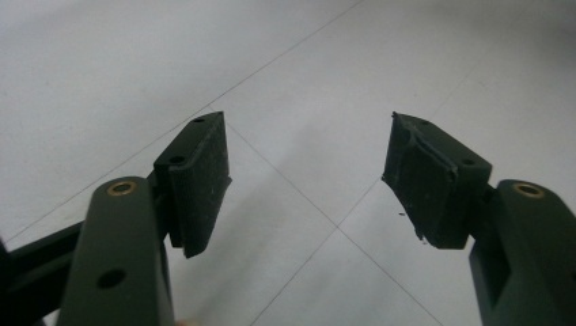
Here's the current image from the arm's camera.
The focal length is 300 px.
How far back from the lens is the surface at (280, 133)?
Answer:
158 mm
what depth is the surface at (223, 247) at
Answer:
129 mm
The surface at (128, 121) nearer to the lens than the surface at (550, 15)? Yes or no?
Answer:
yes
